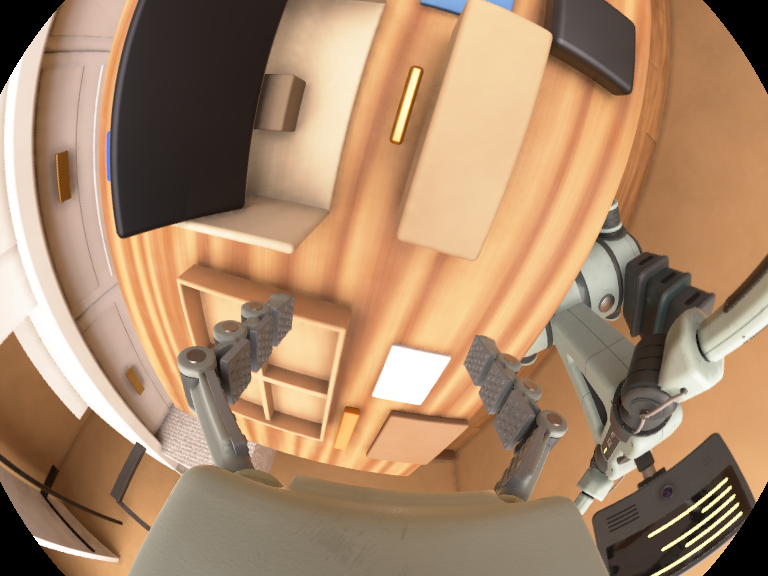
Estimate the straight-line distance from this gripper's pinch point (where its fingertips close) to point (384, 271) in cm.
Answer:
8.3

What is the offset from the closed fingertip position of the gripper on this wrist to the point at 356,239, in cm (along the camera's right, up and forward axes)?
(-2.2, 6.7, 5.9)

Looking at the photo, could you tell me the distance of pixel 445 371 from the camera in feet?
0.92

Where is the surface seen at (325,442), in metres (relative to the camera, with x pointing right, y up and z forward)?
(-0.107, -0.281, 0.406)

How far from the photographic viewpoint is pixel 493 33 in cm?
7.5

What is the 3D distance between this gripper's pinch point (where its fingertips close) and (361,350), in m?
0.13

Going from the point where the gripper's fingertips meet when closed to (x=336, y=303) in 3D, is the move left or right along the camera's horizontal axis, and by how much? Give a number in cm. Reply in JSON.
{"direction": "left", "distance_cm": 4.4}

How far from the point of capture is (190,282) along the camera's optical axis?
200 millimetres

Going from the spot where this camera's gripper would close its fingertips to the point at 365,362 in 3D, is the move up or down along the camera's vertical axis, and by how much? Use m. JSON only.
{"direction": "down", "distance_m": 0.055}

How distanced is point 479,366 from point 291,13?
27.6 cm

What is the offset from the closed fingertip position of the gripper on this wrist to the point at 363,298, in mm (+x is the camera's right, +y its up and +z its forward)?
(-18, 18, 88)

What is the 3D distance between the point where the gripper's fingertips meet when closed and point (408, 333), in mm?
111

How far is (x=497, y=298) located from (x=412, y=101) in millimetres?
181

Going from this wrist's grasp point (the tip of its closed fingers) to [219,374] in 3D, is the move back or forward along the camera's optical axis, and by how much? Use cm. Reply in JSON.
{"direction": "back", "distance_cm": 6.5}

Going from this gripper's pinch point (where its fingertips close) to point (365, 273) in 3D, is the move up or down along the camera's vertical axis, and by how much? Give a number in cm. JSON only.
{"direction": "up", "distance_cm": 4.0}

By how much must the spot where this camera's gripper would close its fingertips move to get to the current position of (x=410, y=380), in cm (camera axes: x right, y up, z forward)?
(3.1, -7.8, 13.6)

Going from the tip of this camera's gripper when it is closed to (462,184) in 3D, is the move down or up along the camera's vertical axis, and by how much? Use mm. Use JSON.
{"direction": "up", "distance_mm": 80}

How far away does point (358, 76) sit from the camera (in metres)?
0.14

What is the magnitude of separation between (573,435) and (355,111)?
5.276 feet

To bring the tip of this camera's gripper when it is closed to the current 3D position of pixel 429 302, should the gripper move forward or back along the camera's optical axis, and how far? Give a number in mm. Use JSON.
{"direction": "forward", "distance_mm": 86}
